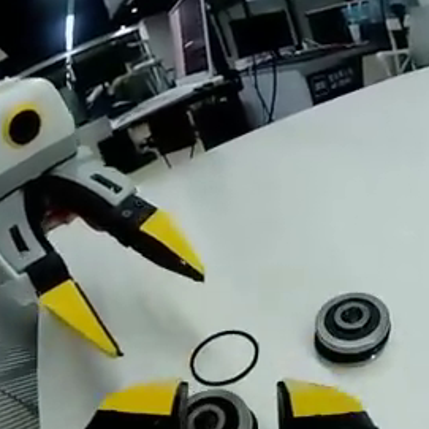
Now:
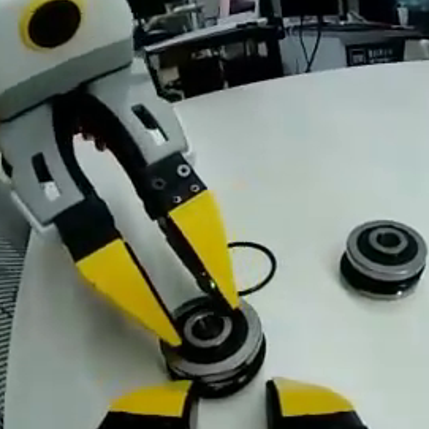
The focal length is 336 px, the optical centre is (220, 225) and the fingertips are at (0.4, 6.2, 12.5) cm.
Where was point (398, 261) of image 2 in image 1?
[363, 334]
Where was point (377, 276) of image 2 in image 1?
[347, 351]
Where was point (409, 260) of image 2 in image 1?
[373, 329]
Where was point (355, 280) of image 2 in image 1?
[329, 355]
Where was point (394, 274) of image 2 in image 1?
[362, 346]
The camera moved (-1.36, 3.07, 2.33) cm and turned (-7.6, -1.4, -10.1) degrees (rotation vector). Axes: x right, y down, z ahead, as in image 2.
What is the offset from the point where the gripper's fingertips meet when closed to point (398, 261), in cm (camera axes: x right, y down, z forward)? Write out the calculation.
In image 1: (363, 334)
Lens distortion: too large to triangulate
Estimated depth ≈ 14.1 cm
Right of the camera ≈ 8.3 cm
Down from the camera ≈ 1.7 cm
From the fingertips = (right, down, depth) − fingertips = (8.3, 1.7, 14.1) − (0.4, 6.2, 12.5) = (7.9, -4.5, 1.6) cm
Between the fingers? no
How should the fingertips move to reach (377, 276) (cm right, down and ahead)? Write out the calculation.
In image 1: (347, 351)
Lens distortion: too large to triangulate
Estimated depth ≈ 14.0 cm
Right of the camera ≈ 7.1 cm
Down from the camera ≈ 2.3 cm
From the fingertips = (right, down, depth) − fingertips = (7.1, 2.3, 14.0) − (0.4, 6.2, 12.5) = (6.7, -3.9, 1.5) cm
Between the fingers? no
